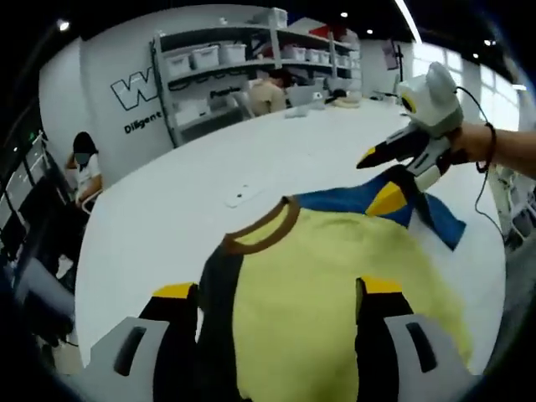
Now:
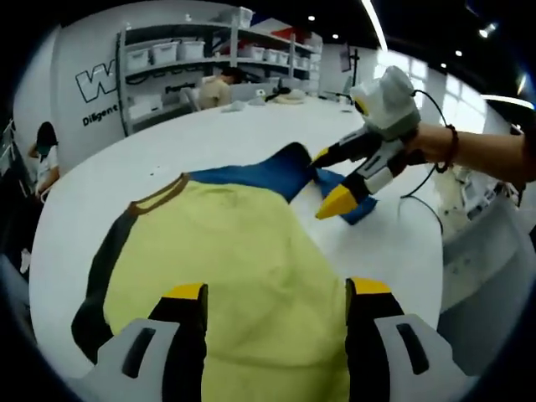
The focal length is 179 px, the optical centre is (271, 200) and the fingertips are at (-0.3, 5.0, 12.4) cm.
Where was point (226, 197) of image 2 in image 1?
[352, 229]
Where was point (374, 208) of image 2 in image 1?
[465, 229]
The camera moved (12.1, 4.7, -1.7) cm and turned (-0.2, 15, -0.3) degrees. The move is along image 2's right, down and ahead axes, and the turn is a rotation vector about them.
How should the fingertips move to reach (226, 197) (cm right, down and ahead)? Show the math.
In image 1: (352, 229)
Lens distortion: too large to triangulate
Depth ≈ 27.9 cm
Right of the camera ≈ -7.2 cm
Down from the camera ≈ -0.6 cm
From the fingertips = (right, down, depth) − fingertips = (-7.2, -0.6, 27.9) − (-0.3, 5.0, 12.4) = (-6.9, -5.6, 15.5) cm
Between the fingers? no
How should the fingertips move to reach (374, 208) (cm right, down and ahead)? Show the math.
In image 1: (465, 229)
Lens distortion: too large to triangulate
Depth ≈ 27.8 cm
Right of the camera ≈ 18.2 cm
Down from the camera ≈ 1.3 cm
From the fingertips = (right, down, depth) − fingertips = (18.2, 1.3, 27.8) − (-0.3, 5.0, 12.4) = (18.5, -3.7, 15.4) cm
Between the fingers? no
